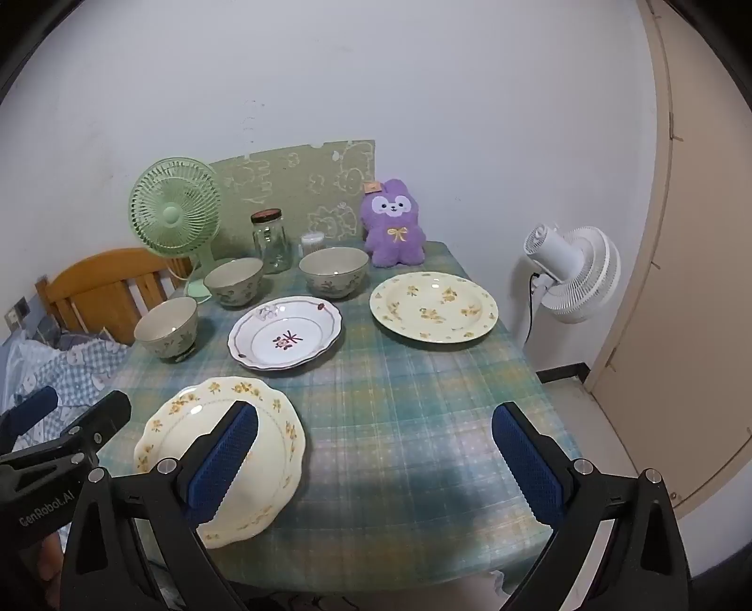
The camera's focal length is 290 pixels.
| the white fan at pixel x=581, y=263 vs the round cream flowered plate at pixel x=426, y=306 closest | The round cream flowered plate |
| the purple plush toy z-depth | 619 mm |
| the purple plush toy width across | 122 mm |
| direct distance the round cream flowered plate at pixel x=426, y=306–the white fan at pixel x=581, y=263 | 488 mm |
